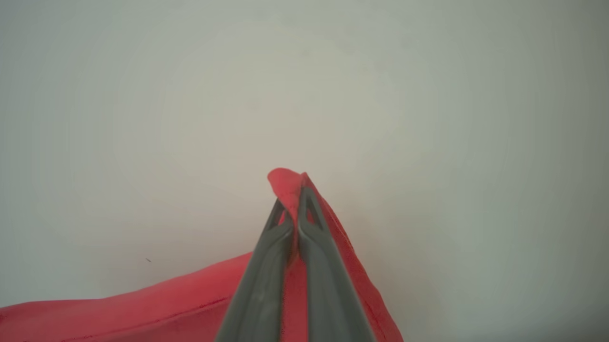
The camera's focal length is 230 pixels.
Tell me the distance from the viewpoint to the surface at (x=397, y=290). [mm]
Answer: 285
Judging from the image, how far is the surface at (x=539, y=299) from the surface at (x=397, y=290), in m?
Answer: 0.164
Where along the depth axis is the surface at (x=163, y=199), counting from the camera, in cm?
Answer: 28.4
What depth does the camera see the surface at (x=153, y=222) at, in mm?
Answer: 304
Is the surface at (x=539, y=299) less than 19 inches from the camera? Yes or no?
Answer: Yes
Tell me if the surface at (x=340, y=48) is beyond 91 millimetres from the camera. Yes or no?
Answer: Yes
